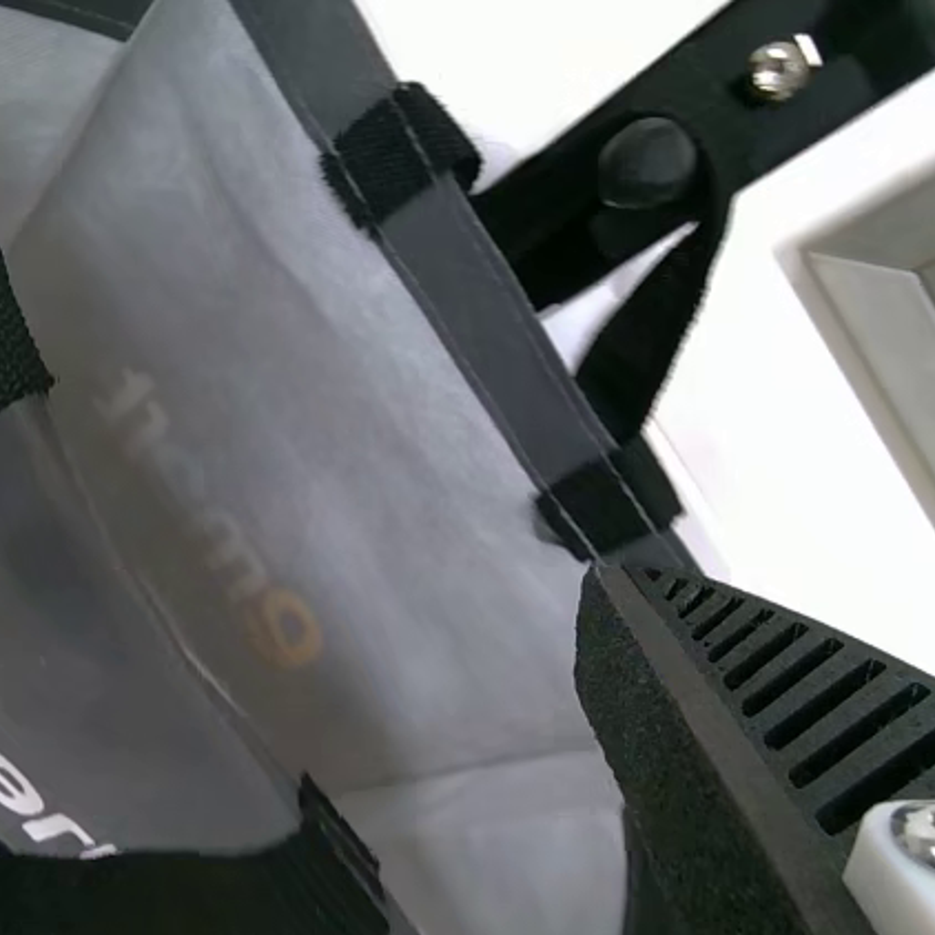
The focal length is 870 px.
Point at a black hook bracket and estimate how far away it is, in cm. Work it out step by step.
Location: (650, 178)
Edge pixels: (675, 47), (757, 178)
Apparent size = √((757 - 675)² + (178 - 47)²) = 155 px
Real size ≈ 3.7 cm
Depth = focal length × real size / apparent size = 870 × 3.7 / 155 = 20.8 cm
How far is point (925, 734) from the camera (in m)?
0.075
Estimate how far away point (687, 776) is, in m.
0.082
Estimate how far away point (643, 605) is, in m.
0.102
